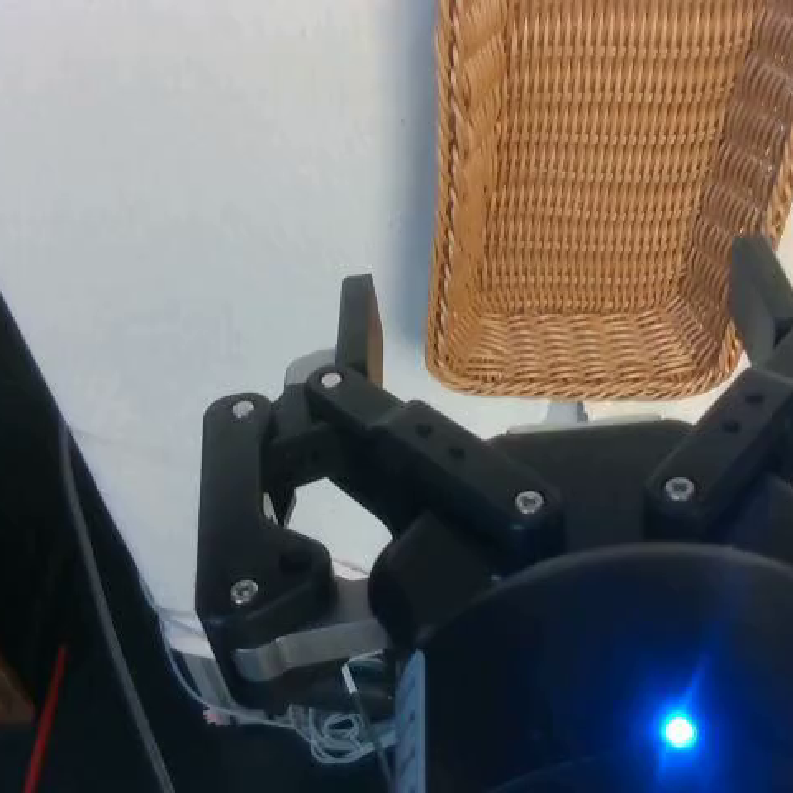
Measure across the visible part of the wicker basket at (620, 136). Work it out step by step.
Real span ~ 18.5 cm
Edges: (440, 189), (790, 202)
Span in pixels = sqrt((790 - 440)**2 + (202 - 189)**2) = 350 px
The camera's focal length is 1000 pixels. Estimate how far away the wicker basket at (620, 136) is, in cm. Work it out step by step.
Depth = focal length * real span / span in pixels = 1000 * 18.5 / 350 = 52.9 cm
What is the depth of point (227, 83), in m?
0.550
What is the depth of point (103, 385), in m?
0.716
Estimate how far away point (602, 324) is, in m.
0.651
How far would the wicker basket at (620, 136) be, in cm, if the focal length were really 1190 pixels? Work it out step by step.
Depth = focal length * real span / span in pixels = 1190 * 18.5 / 350 = 62.9 cm
